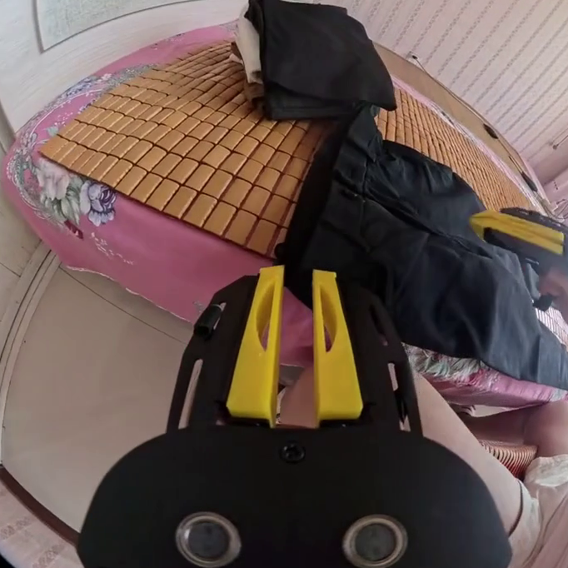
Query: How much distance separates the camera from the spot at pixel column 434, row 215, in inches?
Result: ~12.2 inches
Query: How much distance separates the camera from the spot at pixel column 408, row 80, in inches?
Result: ~30.5 inches
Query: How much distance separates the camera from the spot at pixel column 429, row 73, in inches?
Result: ~44.1 inches
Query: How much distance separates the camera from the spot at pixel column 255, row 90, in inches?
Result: ~12.2 inches
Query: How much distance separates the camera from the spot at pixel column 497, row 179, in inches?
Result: ~23.9 inches
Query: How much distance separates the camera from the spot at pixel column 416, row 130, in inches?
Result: ~19.1 inches
